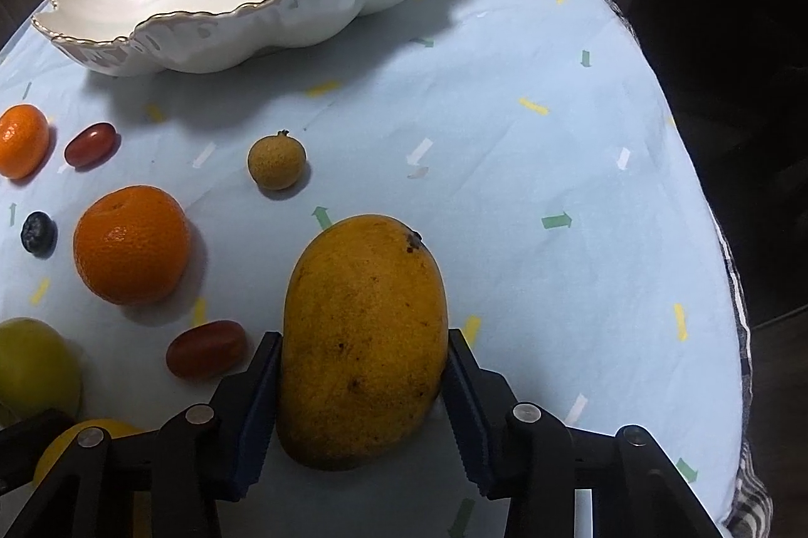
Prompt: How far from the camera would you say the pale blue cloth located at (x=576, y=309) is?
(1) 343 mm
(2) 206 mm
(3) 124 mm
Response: 3

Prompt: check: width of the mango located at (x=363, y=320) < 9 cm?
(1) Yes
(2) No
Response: 1

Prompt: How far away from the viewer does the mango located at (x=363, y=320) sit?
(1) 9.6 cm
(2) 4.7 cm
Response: 1

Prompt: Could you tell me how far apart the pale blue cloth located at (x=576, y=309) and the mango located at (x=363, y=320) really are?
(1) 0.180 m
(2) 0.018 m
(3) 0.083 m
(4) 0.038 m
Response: 3

